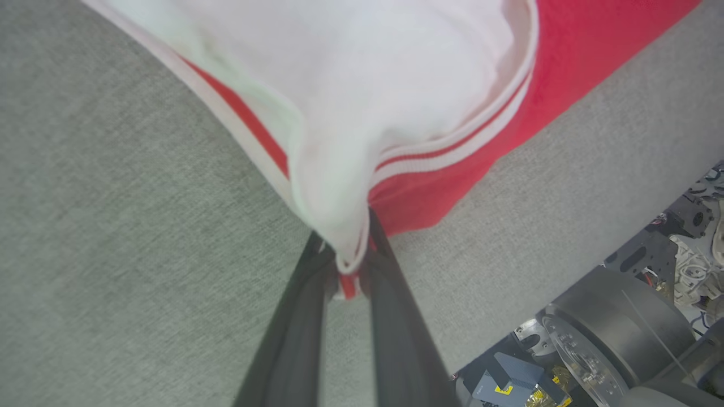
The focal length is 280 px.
Relative to the camera, pixel (666, 168) is deeper than pixel (454, 92) by 4.6 cm.
Relative to the camera, pixel (330, 25) sits at a depth of 9.1 cm.
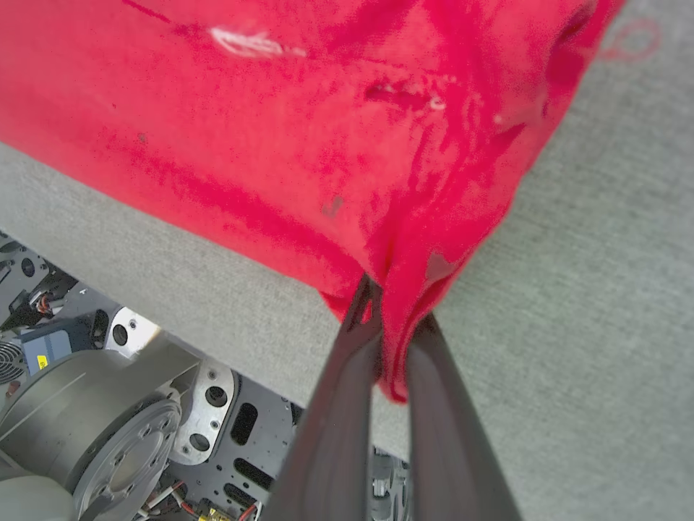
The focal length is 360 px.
Relative to the camera, pixel (523, 286) is deeper than pixel (568, 25) by 2.5 cm.
Relative to the camera, pixel (339, 29) sits at a depth of 10.1 cm.
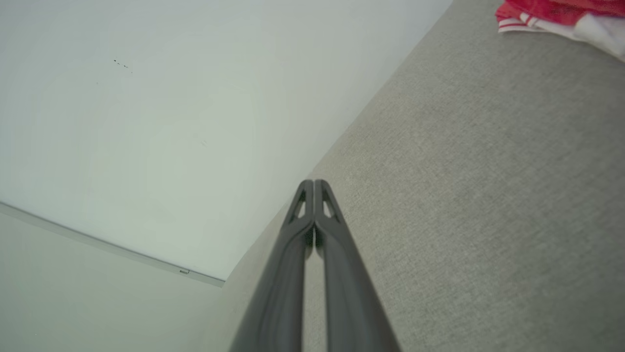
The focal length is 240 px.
Relative to the camera, pixel (187, 322) is deeper than pixel (512, 48) by 75.0 cm.
Relative to the camera, pixel (160, 178) sits at a depth of 76.3 cm.
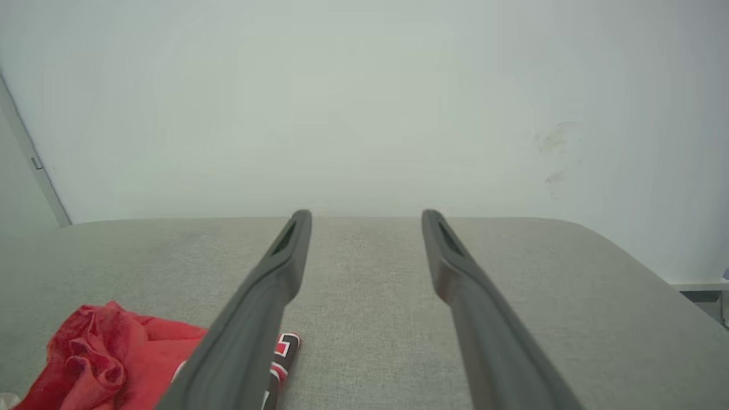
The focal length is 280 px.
Relative to the camera, pixel (163, 115) is deeper than pixel (150, 241) by 21.7 cm.
Relative to the camera, pixel (458, 64) sits at a depth of 56.8 cm.
